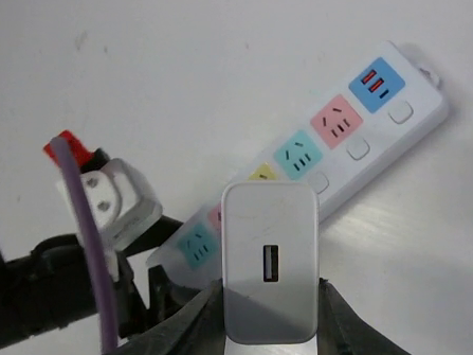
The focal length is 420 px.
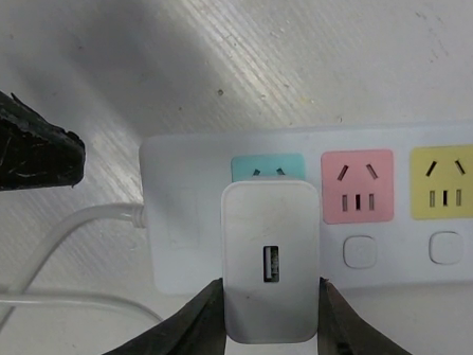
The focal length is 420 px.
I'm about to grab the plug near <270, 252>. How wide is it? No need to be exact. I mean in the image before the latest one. about 3 cm
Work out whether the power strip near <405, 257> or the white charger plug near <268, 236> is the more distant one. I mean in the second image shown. the power strip
